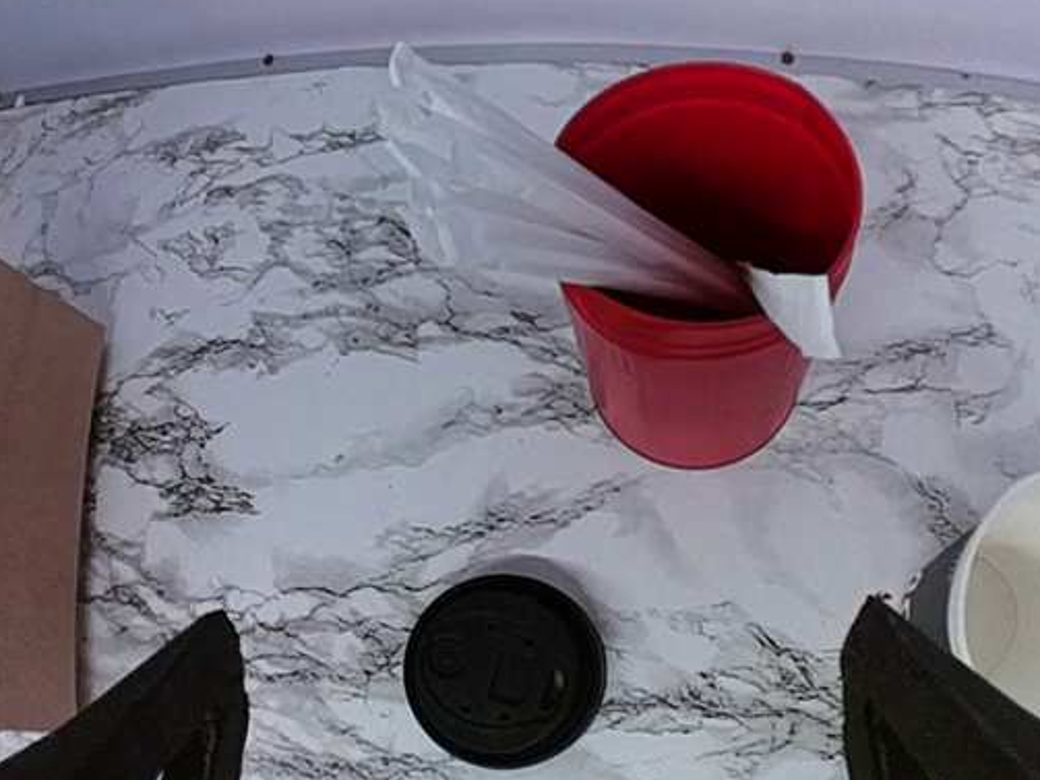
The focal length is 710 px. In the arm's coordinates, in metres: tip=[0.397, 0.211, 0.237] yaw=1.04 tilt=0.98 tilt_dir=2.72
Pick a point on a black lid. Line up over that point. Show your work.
Black lid: at (505, 656)
Where the gripper would land: (624, 667)
Gap right in the picture ~ -0.049 m
Gap up in the picture ~ 0.006 m
Picture right, in the arm's axes = (cos(yaw), sin(yaw)) = (cos(1.04), sin(1.04)) = (0.506, 0.862)
Picture up, in the arm's axes = (-sin(yaw), cos(yaw)) = (-0.862, 0.506)
Move = gap right * picture right + gap up * picture up = -0.049 * (0.506, 0.862) + 0.006 * (-0.862, 0.506) = (-0.030, -0.039) m
New position = tip + move = (0.397, 0.211) + (-0.030, -0.039) = (0.367, 0.172) m
Distance to move = sqrt((-0.030)**2 + (-0.039)**2) = 0.049 m
Lined up before moving (within 0.02 m)? 0.049 >= 0.02, so no
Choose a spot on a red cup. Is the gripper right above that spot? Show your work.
Red cup: at (730, 152)
Where the gripper would land: (624, 667)
Gap right in the picture ~ 0.057 m
Gap up in the picture ~ 0.179 m
Picture right, in the arm's axes = (cos(yaw), sin(yaw)) = (cos(1.04), sin(1.04)) = (0.506, 0.862)
Picture up, in the arm's axes = (-sin(yaw), cos(yaw)) = (-0.862, 0.506)
Move = gap right * picture right + gap up * picture up = 0.057 * (0.506, 0.862) + 0.179 * (-0.862, 0.506) = (-0.125, 0.140) m
New position = tip + move = (0.397, 0.211) + (-0.125, 0.140) = (0.272, 0.351) m
Distance to move = sqrt((-0.125)**2 + 0.140**2) = 0.188 m
Lined up (within 0.02 m)? 0.188 >= 0.02, so no
